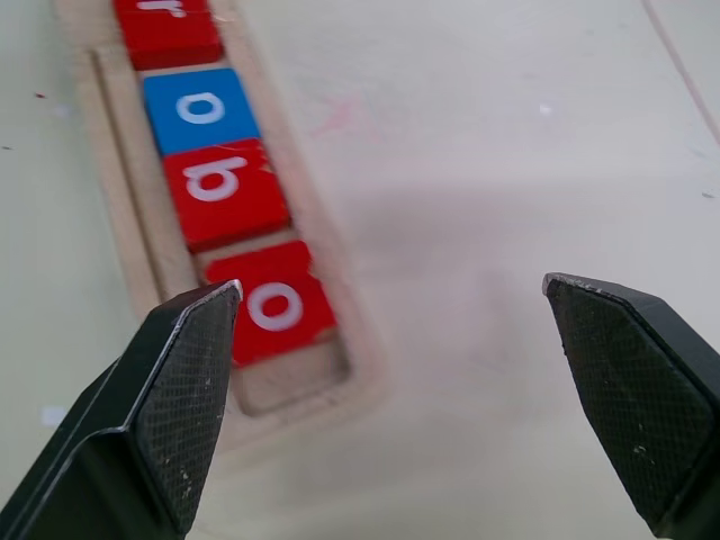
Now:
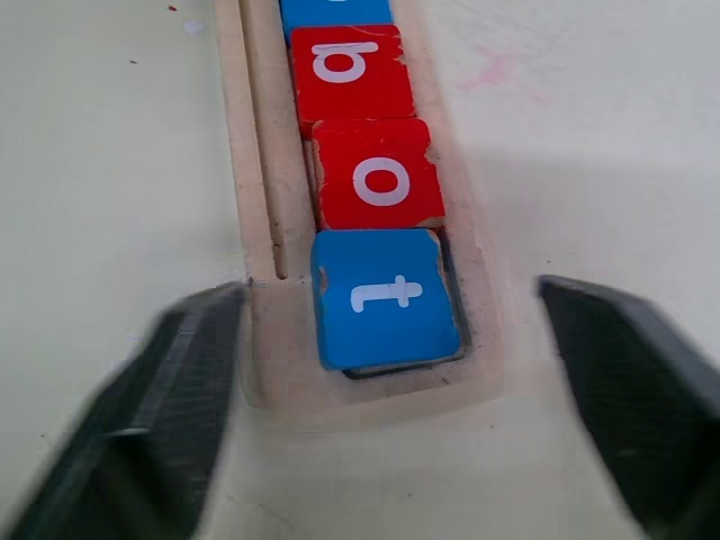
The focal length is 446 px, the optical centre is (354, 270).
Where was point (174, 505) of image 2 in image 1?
on the gripper
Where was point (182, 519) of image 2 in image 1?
on the gripper
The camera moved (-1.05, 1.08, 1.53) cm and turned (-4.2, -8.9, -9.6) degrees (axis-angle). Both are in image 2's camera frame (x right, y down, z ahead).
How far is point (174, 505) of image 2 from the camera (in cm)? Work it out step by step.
In image 1: it moves with the camera, so can't triangulate
Estimated depth ≈ 6.4 cm
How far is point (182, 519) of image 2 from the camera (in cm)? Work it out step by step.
In image 1: it moves with the camera, so can't triangulate
Estimated depth ≈ 6.6 cm
